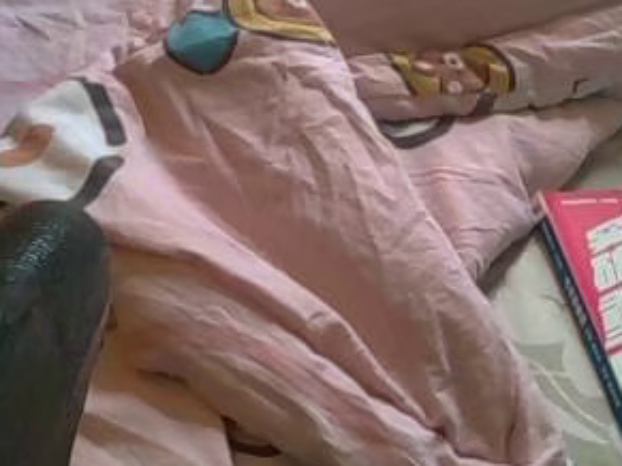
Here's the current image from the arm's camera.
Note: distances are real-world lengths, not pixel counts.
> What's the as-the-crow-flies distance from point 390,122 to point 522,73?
Somewhere around 9.0 cm.
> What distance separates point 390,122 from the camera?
53.4 cm, roughly.
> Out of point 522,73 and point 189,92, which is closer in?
Point 189,92 is the nearer one.
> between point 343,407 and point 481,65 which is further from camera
Point 481,65 is farther.
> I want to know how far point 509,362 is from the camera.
Close to 38.4 cm.
